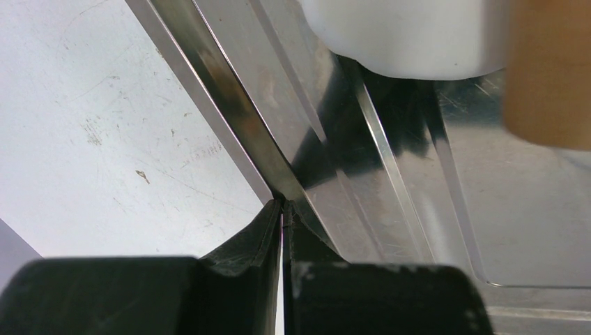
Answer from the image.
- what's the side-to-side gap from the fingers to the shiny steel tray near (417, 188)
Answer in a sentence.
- The lateral offset of the shiny steel tray from the gripper fingertips is 58 mm right.
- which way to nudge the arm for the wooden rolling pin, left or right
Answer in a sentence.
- From the hand's current position, the wooden rolling pin is to the right.
